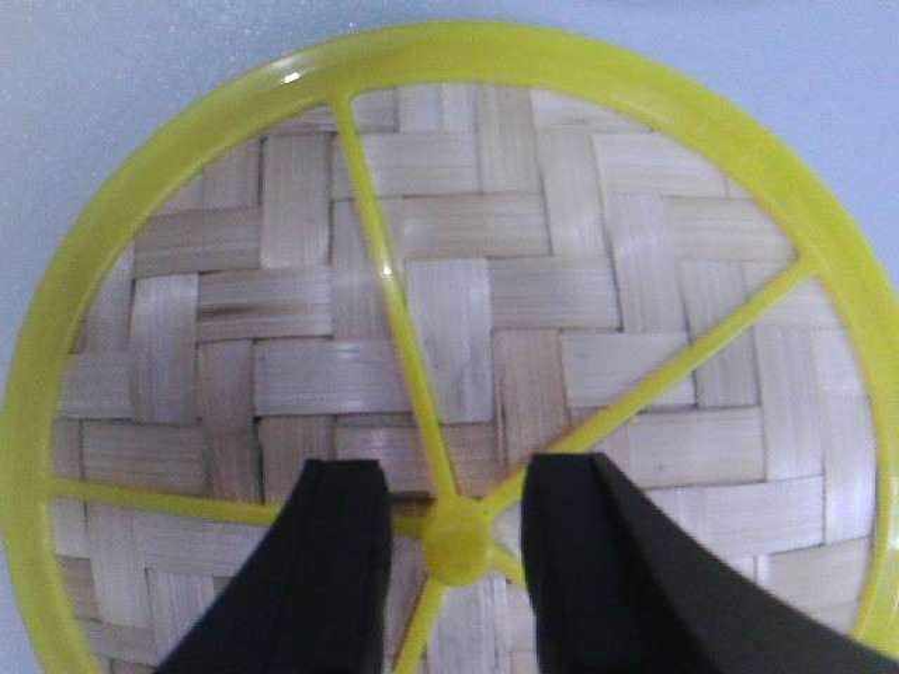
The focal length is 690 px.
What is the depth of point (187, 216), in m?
0.16
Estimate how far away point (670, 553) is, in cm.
8.2
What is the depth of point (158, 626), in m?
0.16
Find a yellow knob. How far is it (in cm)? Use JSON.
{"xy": [457, 539], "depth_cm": 13.6}
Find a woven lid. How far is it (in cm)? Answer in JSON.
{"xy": [464, 301], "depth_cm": 14.7}
